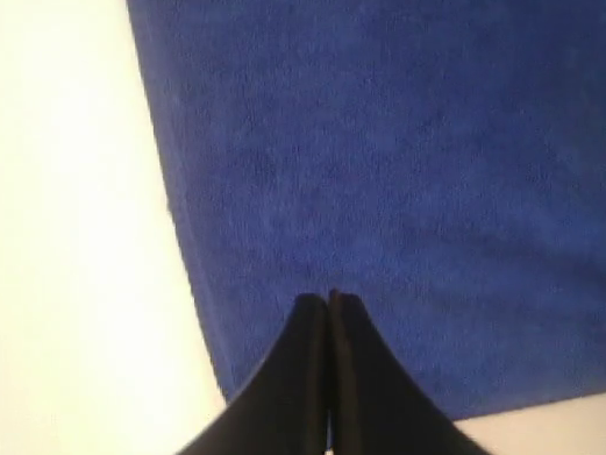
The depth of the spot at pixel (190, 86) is 0.204 m.
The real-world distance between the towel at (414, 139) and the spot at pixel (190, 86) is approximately 0.084 m.
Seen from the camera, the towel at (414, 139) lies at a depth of 0.210 m.
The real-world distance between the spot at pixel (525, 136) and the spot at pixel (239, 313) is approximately 0.127 m.
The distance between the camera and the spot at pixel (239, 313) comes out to 0.225 m.
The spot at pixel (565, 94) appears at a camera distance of 0.207 m.
